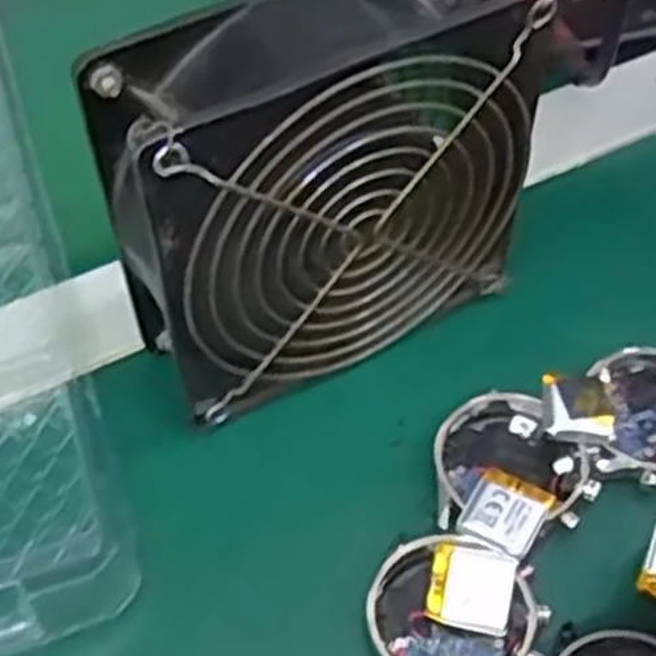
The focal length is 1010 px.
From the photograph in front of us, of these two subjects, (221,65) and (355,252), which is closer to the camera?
(221,65)

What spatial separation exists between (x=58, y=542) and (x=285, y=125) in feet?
0.450

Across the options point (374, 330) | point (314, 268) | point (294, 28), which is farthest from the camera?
point (374, 330)

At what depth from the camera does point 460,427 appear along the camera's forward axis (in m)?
0.319

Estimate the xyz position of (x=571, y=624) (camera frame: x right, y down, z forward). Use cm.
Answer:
(6.8, 8.3, 27.7)

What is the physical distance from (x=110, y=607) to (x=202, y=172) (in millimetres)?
128

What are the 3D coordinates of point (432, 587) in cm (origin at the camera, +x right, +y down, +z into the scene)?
(2.9, 7.3, 27.9)

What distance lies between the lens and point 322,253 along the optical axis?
0.293 metres

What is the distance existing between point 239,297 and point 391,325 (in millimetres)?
66

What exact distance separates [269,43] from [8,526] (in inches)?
6.13

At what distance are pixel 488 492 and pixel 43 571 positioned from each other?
129mm

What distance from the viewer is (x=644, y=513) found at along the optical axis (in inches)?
11.81

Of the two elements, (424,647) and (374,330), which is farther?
(374,330)

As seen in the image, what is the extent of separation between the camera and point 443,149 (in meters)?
0.284

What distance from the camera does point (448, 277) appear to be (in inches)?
12.95

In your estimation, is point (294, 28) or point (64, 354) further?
point (64, 354)

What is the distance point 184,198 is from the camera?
0.809ft

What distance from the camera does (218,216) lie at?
0.252 meters

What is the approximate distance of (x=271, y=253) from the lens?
277mm

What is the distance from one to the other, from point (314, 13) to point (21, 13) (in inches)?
14.69

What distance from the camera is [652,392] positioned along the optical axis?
0.328 meters

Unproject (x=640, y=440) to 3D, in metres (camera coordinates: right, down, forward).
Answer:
(0.097, 0.035, 0.313)

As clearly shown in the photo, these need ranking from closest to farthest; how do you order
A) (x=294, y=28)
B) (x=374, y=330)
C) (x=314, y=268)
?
1. (x=294, y=28)
2. (x=314, y=268)
3. (x=374, y=330)
